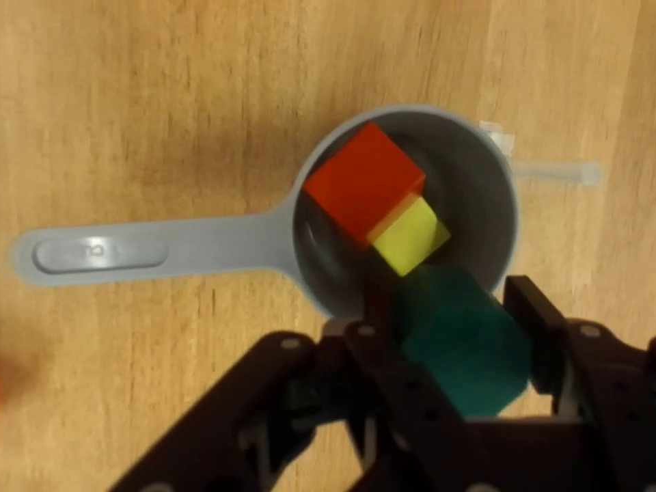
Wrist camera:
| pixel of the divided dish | Can't see any divided dish |
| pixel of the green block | <466, 348> |
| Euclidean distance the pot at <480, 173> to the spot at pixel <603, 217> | 10.9 centimetres |
